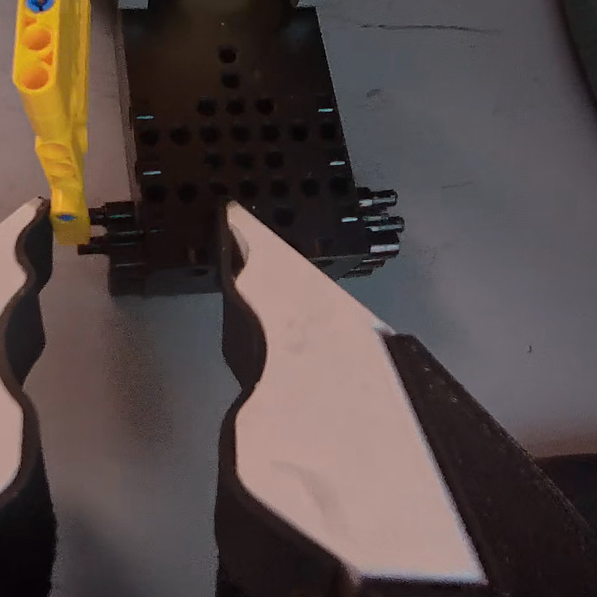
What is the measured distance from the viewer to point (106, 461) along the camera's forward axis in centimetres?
15.0

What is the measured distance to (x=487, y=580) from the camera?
71mm

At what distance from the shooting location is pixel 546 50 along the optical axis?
23.7cm

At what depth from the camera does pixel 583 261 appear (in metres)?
0.216
